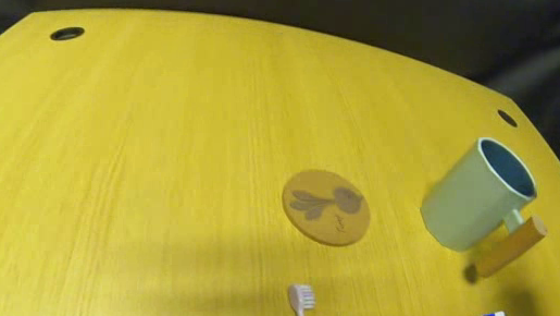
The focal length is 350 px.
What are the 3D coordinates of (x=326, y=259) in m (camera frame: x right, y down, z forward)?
(0.040, 0.092, 0.269)

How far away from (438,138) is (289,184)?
11.36 inches

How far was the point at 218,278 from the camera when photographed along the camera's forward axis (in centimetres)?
22.9

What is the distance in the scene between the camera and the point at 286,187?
1.026 feet

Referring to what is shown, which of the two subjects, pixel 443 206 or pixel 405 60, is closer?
pixel 443 206

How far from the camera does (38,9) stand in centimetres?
52.3

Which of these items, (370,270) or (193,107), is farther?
(193,107)

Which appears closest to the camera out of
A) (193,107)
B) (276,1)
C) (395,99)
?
(193,107)

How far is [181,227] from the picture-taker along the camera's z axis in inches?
9.96

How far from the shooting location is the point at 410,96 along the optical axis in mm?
562

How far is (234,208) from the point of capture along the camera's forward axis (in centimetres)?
28.1

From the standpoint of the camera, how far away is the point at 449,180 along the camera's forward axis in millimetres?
309

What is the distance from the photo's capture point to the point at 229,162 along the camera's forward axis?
0.319 meters

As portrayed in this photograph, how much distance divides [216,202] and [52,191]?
140 mm

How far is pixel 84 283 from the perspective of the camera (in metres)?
0.194

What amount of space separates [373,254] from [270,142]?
0.161 m

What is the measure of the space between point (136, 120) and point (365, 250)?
260 mm

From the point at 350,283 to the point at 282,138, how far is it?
0.182m

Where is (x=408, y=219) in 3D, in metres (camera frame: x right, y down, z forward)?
(0.132, 0.065, 0.333)

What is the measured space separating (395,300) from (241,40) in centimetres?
47.3

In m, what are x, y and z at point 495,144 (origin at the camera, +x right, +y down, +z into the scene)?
(0.207, -0.026, 0.292)

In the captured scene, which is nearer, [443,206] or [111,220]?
[111,220]

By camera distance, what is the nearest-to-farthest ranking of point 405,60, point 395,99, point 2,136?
point 2,136
point 395,99
point 405,60
